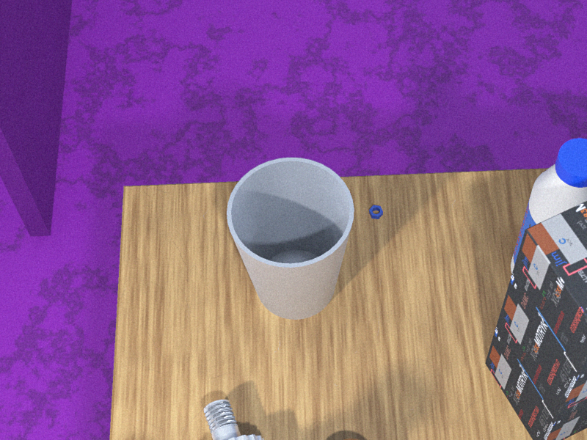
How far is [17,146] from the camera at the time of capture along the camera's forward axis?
174.4 cm

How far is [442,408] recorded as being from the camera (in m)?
0.80

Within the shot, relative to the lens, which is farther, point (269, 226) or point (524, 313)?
point (269, 226)

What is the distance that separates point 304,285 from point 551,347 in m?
0.18

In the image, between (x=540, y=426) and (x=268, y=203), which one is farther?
(x=268, y=203)

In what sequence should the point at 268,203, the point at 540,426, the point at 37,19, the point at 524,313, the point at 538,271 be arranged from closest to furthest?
the point at 538,271 < the point at 524,313 < the point at 540,426 < the point at 268,203 < the point at 37,19

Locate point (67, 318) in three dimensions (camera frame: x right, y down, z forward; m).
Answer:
(-0.378, 0.165, 1.860)

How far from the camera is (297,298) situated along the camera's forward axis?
0.80 metres

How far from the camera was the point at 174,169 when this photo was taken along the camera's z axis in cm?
200.0

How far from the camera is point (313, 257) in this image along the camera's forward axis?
0.86m

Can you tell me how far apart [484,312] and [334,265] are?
0.14 m

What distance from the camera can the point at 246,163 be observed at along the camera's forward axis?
6.566 ft

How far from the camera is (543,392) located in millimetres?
728

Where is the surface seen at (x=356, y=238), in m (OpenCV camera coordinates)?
(0.049, 0.015, 0.875)

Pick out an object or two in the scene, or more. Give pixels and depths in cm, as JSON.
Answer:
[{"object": "cup", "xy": [291, 231], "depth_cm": 84.8}, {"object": "bolt", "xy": [224, 422], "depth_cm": 77.0}]

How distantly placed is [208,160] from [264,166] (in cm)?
123.6

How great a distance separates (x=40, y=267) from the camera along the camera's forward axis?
1910 mm

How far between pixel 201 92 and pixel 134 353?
1297mm
